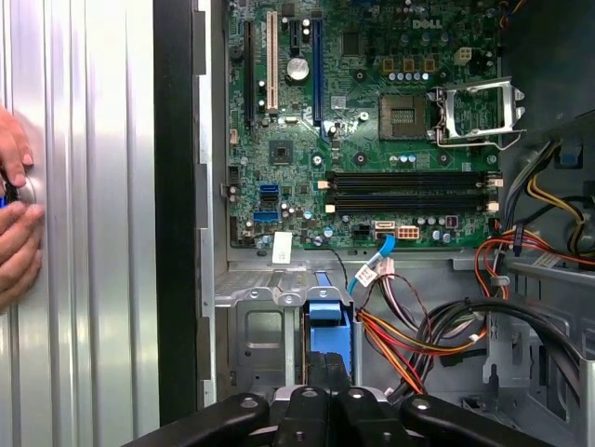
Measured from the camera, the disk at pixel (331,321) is 19.7 centimeters away.
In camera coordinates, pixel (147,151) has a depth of 35.2 centimeters.
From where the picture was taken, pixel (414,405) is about 10.4 centimeters away.
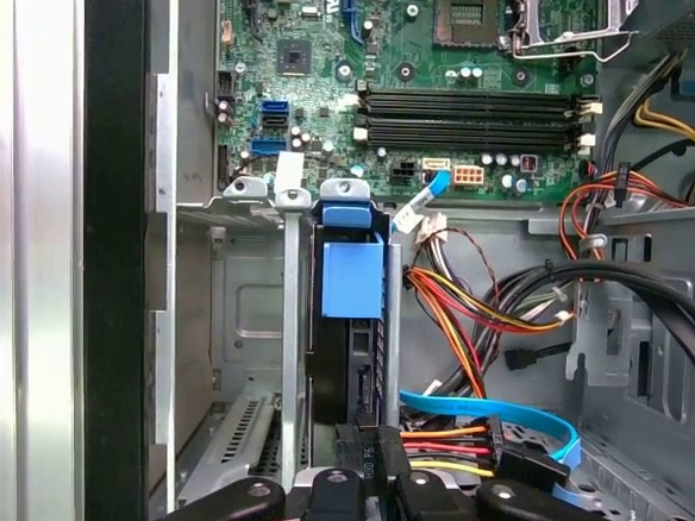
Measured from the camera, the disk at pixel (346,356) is 17.0 centimeters away.
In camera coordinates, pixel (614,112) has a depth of 32.2 centimeters.
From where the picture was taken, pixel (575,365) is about 27.3 centimeters away.
